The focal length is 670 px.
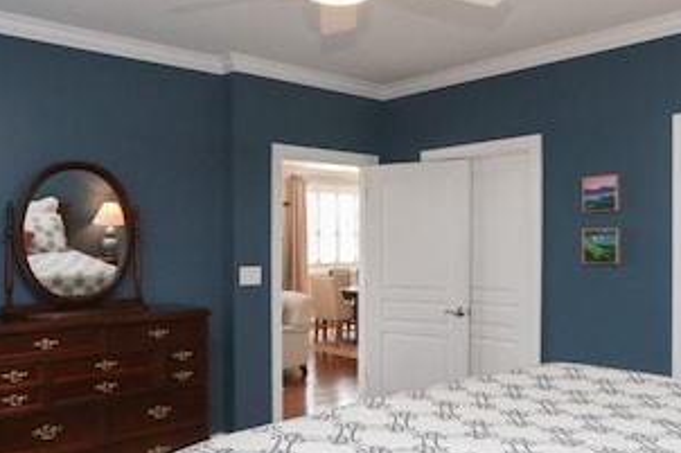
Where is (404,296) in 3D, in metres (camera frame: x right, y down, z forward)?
(0.47, 0.51, 4.82)

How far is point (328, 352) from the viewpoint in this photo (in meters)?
8.23

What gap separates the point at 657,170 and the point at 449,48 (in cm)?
141

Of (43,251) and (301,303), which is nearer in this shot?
(43,251)

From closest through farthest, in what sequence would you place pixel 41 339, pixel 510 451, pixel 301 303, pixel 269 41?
pixel 510 451 < pixel 41 339 < pixel 269 41 < pixel 301 303

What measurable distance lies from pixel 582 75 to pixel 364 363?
2.52 meters

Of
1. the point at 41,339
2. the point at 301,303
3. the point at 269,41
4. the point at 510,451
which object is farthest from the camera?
the point at 301,303

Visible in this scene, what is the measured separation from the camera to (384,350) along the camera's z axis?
491cm

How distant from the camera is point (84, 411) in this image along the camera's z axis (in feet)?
11.1

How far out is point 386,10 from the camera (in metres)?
3.52

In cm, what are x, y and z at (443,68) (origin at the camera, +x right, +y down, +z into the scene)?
(71, -107, 466)

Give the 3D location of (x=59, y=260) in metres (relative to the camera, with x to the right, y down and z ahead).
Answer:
(-1.55, 0.19, 3.77)

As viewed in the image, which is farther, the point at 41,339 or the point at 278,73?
the point at 278,73

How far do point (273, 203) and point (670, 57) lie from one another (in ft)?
8.41

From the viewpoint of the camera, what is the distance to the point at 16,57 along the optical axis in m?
3.74

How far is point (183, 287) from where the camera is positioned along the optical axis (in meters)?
4.34

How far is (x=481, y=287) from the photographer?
465 centimetres

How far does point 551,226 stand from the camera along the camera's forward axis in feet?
13.6

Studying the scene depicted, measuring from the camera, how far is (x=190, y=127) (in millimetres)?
4397

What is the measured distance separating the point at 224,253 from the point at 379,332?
1.30 metres

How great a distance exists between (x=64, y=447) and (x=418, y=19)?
9.31ft

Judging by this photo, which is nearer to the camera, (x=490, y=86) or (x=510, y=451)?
(x=510, y=451)

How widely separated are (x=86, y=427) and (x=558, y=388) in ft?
7.55
